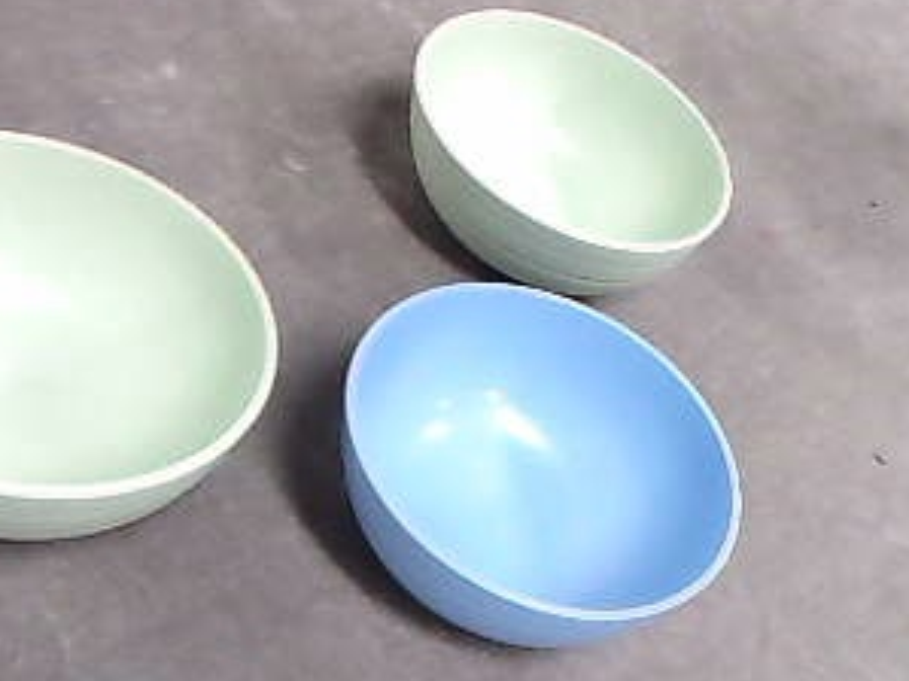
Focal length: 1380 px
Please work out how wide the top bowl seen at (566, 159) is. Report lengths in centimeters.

roughly 14 cm

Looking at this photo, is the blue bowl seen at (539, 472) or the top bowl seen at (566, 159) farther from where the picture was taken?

the top bowl

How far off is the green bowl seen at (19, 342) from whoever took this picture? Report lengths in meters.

0.44 m.

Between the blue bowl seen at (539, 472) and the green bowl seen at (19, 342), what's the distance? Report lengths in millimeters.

Roughly 176 mm in a straight line.

